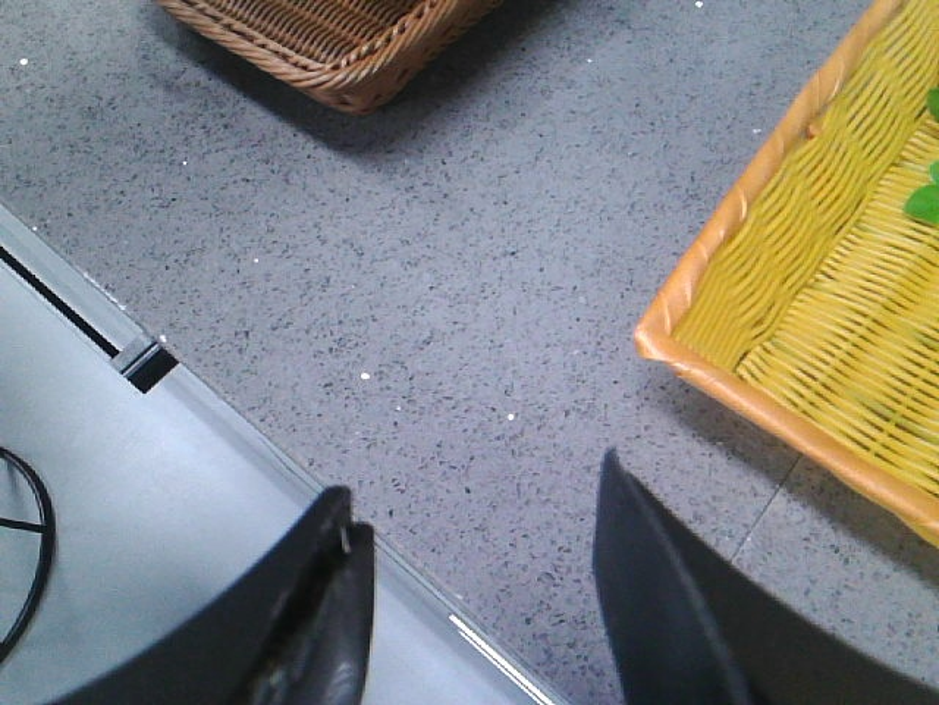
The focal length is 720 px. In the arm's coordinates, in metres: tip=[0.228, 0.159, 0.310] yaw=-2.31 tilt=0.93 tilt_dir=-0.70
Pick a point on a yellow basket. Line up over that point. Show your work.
Yellow basket: at (797, 312)
Going straight down, the gripper lands at: (509, 694)
Gap right in the picture ~ 0.139 m
Gap up in the picture ~ 0.155 m
Picture right, in the arm's axes = (cos(yaw), sin(yaw)) = (cos(-2.31), sin(-2.31)) = (-0.674, -0.739)
Picture up, in the arm's axes = (-sin(yaw), cos(yaw)) = (0.739, -0.674)
Move = gap right * picture right + gap up * picture up = 0.139 * (-0.674, -0.739) + 0.155 * (0.739, -0.674) = (0.021, -0.207) m
Goal = tip + move = (0.228, 0.159) + (0.021, -0.207) = (0.249, -0.048) m
Length of the move = sqrt(0.021**2 + (-0.207)**2) = 0.208 m
Lined up already (within 0.02 m)? 0.208 >= 0.02, so no
